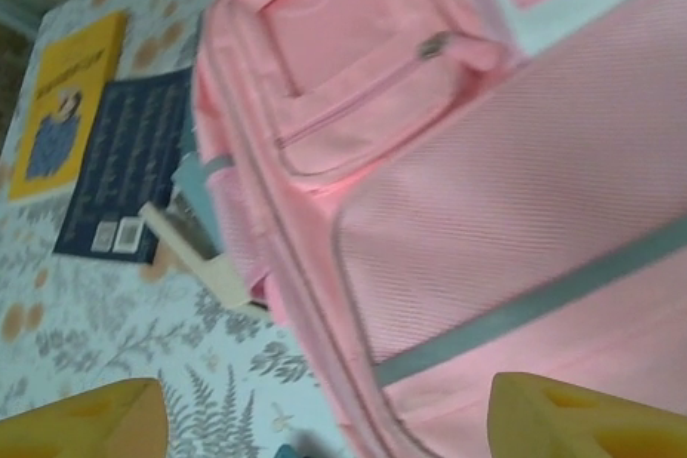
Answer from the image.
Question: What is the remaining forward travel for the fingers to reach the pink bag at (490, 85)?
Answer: 18.7 cm

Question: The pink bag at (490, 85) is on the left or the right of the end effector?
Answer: right

